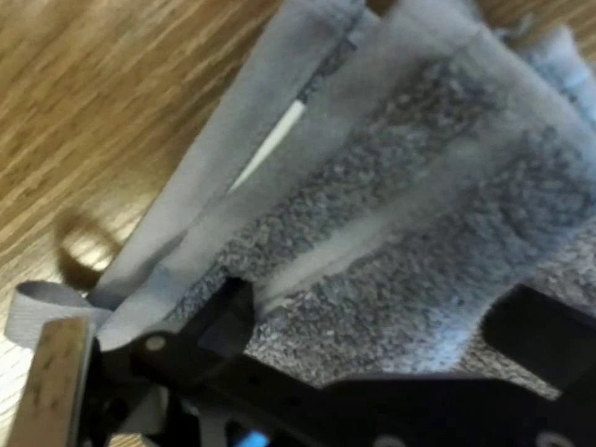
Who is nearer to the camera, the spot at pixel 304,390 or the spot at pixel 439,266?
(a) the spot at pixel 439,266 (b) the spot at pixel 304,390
b
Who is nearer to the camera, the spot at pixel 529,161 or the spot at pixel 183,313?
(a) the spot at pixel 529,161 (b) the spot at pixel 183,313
a
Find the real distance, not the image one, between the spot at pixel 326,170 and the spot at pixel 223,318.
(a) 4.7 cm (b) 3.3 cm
a
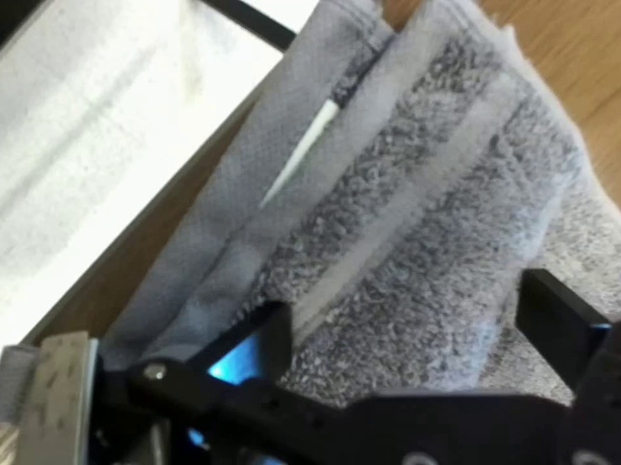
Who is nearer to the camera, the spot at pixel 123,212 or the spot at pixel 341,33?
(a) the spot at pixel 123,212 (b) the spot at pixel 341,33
b
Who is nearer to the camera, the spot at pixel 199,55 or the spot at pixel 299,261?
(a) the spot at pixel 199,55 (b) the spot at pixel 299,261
b
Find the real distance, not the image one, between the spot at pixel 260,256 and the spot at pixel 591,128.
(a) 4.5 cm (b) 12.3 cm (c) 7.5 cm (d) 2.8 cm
b
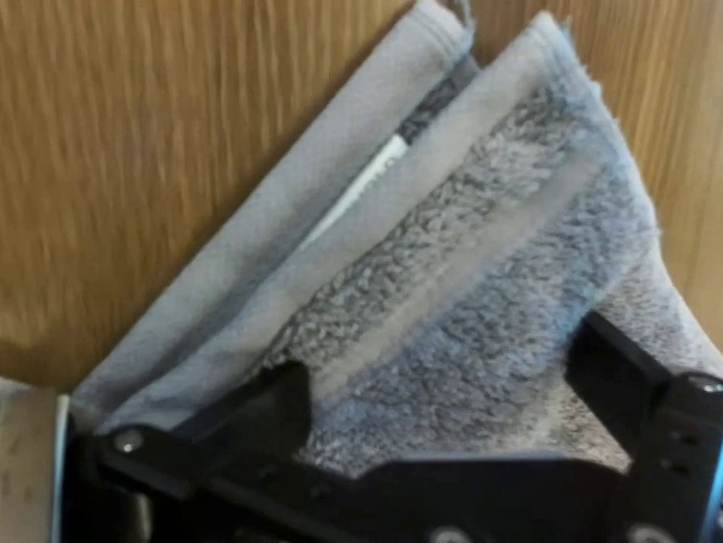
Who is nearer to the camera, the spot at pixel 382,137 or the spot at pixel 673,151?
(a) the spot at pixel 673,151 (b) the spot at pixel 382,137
b
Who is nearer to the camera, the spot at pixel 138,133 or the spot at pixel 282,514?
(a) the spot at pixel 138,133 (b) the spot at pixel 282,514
b
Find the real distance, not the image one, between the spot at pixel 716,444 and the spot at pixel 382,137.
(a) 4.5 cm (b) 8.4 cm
b
